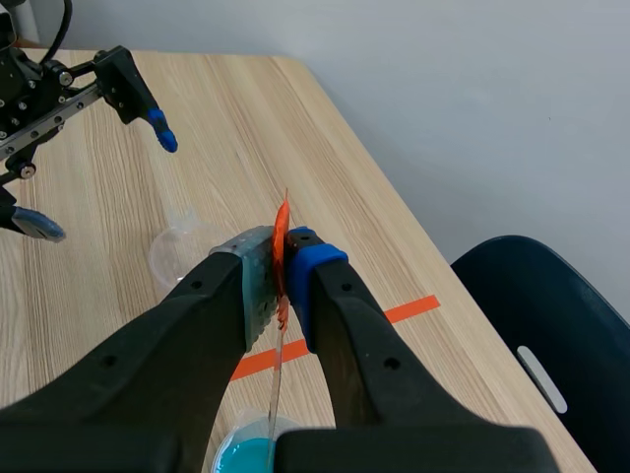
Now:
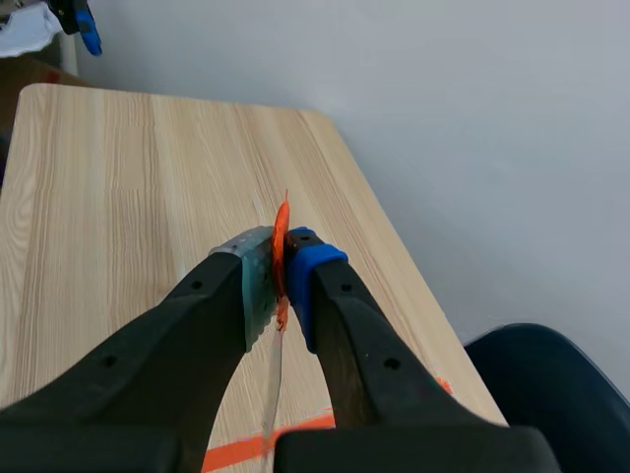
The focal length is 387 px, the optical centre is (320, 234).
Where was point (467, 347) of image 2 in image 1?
[454, 264]
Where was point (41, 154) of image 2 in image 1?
hidden
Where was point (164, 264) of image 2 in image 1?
[155, 212]
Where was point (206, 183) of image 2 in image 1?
[186, 134]
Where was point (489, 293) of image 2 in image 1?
[475, 226]
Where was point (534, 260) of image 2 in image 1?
[515, 189]
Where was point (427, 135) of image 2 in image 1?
[402, 71]
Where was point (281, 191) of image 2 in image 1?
[261, 136]
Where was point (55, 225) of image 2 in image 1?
[42, 183]
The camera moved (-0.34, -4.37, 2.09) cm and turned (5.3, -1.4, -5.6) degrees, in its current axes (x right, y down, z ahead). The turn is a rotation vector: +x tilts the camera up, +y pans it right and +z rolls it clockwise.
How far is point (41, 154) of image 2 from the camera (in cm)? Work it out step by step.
Same point in image 1: hidden, so can't triangulate
Depth by eye ≈ 56.5 cm
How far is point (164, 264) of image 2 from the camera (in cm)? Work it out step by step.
Same point in image 1: (155, 212)
Lens distortion: small
With the camera's turn undone = (155, 212) rotated by (-5.3, 1.4, 5.6) degrees = (168, 232)
Disparity in y = 232 − 264 = -32 px
Pixels from centre = 232 − 234 = -2 px
Depth = (focal length × move down − pixels from centre × move ahead) / disparity = (387 × (-4.37) − (-2) × 2.09) / (-32) = (-1691.19 − (-4.18)) / (-32) = -1687.01 / (-32) = 52.7 cm
